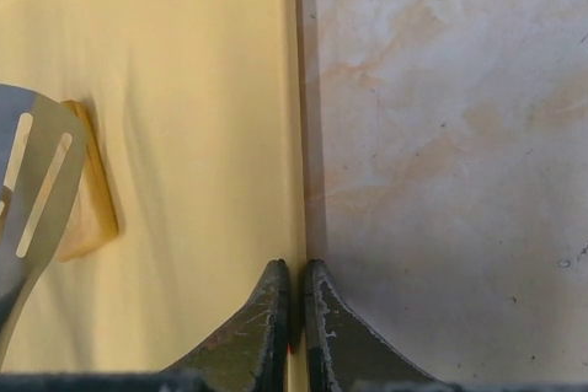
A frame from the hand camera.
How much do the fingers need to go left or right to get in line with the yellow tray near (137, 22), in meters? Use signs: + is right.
-0.058
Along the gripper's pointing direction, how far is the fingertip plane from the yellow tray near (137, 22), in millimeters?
86
